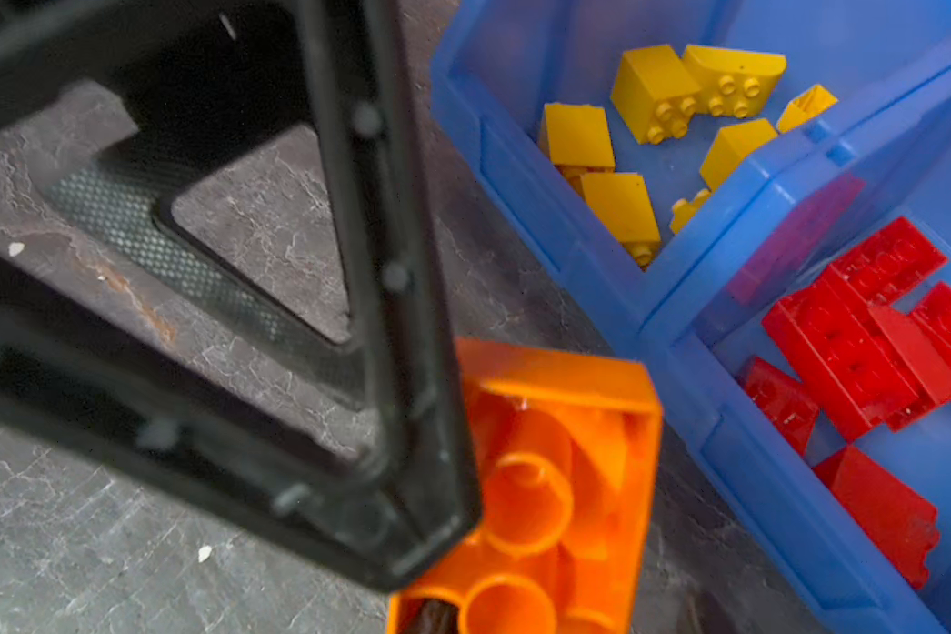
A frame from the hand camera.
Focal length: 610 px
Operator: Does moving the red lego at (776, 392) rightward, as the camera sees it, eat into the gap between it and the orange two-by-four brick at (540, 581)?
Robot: no
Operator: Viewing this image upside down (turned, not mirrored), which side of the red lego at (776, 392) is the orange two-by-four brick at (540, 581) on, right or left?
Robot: right
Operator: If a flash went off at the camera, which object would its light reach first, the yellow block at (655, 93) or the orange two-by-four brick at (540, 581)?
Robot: the orange two-by-four brick
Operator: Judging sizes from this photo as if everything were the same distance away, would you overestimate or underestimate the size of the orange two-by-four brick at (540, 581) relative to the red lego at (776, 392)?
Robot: overestimate
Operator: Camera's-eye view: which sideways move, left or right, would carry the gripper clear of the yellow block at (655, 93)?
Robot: left
